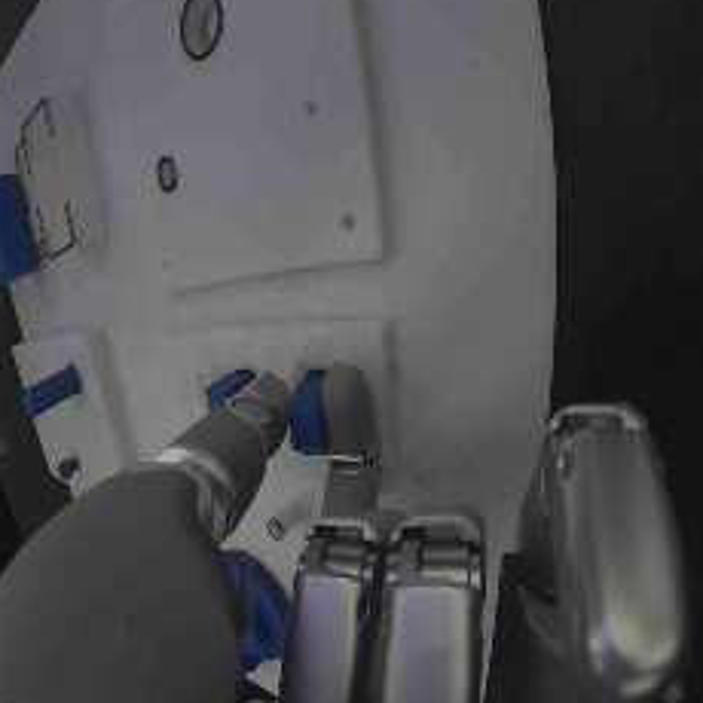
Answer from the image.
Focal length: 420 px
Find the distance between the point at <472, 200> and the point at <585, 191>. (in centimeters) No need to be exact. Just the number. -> 3
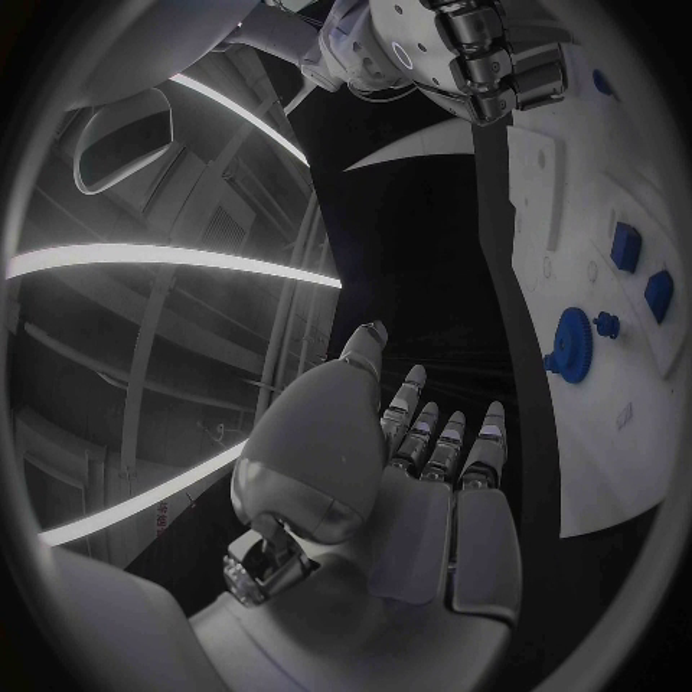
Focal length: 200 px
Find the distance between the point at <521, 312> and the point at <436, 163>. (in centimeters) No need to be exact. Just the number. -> 111
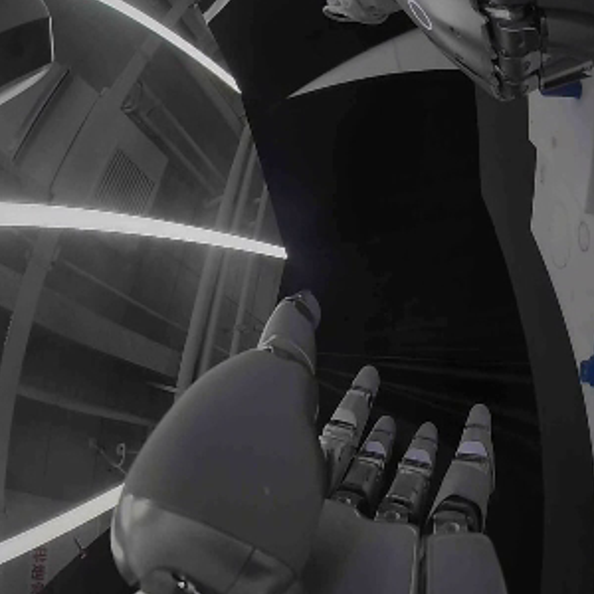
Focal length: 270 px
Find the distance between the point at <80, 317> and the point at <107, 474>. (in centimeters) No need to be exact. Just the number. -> 130
